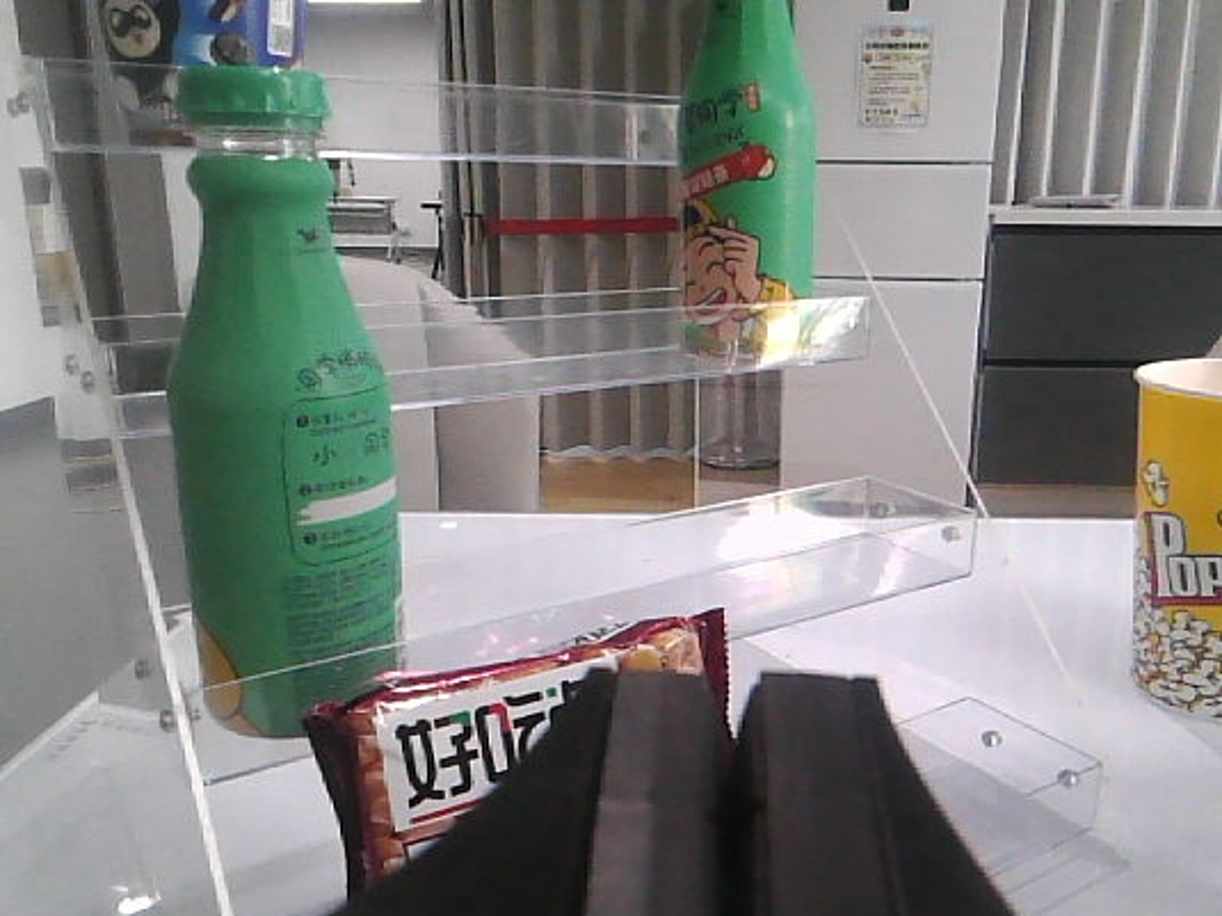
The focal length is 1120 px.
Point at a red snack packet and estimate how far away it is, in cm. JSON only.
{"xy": [407, 752], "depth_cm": 33.2}
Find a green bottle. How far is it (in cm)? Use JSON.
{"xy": [277, 382], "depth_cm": 33.5}
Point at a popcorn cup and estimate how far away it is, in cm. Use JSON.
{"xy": [1211, 622], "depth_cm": 58.5}
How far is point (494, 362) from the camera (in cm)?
45.2
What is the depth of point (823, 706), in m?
0.105
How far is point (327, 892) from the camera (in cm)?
45.2
